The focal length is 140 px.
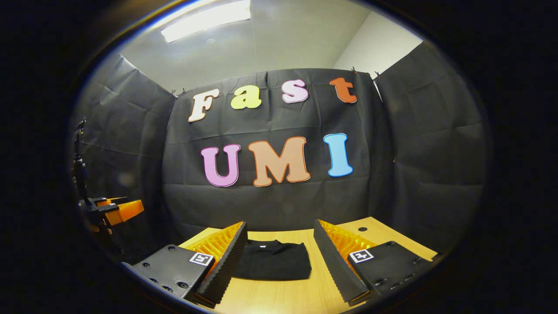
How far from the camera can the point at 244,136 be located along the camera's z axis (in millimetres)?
892

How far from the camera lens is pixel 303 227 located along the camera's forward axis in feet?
2.72

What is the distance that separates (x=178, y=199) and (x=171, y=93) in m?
1.06

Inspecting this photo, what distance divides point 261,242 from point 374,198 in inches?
31.04

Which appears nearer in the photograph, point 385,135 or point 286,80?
point 385,135

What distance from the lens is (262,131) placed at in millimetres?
881

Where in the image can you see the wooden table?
(305, 296)

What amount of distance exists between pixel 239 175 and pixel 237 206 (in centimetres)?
22.4

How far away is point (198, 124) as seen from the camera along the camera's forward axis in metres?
0.94

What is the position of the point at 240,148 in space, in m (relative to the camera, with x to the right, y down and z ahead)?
(-0.224, -0.167, 0.890)

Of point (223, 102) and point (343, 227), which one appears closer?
point (343, 227)

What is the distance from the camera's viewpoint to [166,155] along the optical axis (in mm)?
931

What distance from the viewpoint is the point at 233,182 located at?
888mm

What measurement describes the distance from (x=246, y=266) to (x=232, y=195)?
52.8 centimetres

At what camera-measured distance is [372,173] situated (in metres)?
0.81

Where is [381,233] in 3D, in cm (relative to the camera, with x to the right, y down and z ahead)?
(56.1, 38.0, 53.5)

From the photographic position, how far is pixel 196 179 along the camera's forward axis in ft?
3.00
